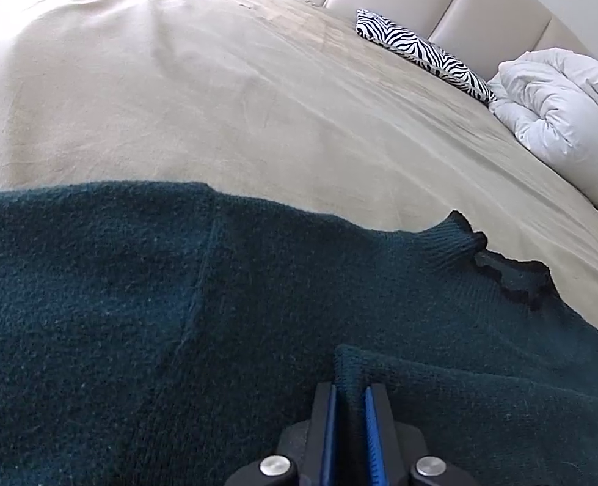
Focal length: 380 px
Taking depth into account, what's the distance between the spot at 423,155 and the spot at 243,108 (cm)?
Approximately 22.9cm
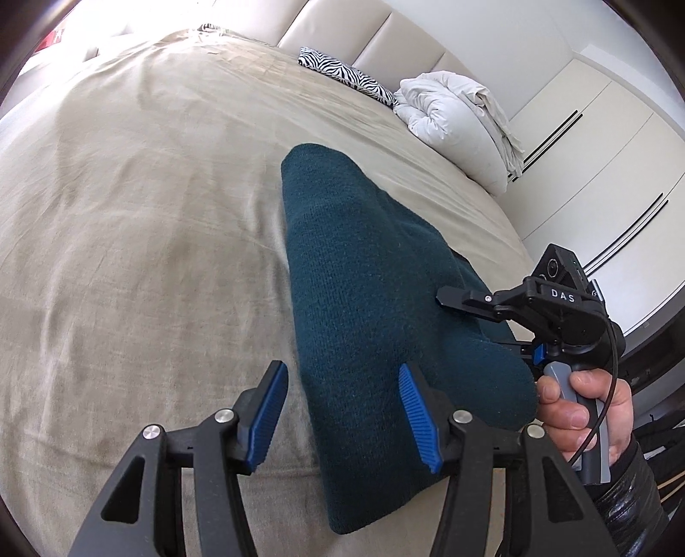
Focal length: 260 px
Taking depth into account, what's the distance between the spot at 322,513 and the spot at 261,424 (cm)?
Approximately 9.6cm
